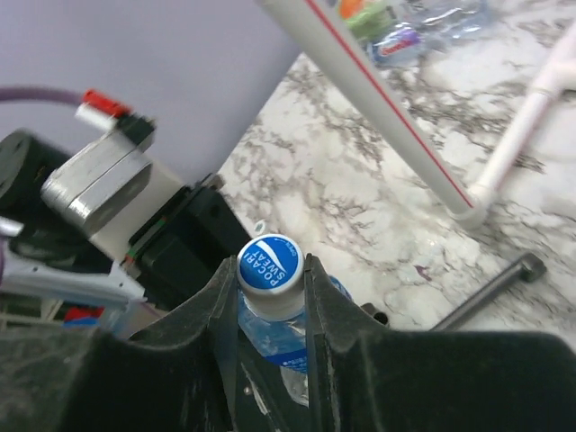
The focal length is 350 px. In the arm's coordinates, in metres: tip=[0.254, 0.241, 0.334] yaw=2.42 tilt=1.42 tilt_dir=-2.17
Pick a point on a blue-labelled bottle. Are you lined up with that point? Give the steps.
Blue-labelled bottle: pixel (271, 261)
Going straight down, the gripper lands at: (276, 264)
Offset right in the image ~ 0.008 m
Offset up in the image ~ -0.004 m
Image right, in the arm's axes = (cos(yaw), sin(yaw)) = (cos(2.42), sin(2.42)) = (-0.751, 0.661)
Image up, in the arm's axes = (-sin(yaw), cos(yaw)) = (-0.661, -0.751)
Move = offset right * image right + offset up * image up = 0.008 * (-0.751, 0.661) + (-0.004) * (-0.661, -0.751) = (-0.003, 0.008) m
Goal = tip + move = (0.254, 0.241) + (-0.003, 0.008) = (0.251, 0.249) m
Distance to move = sqrt((-0.003)**2 + 0.008**2) = 0.009 m
Lined up (within 0.02 m)? 0.009 < 0.02, so yes
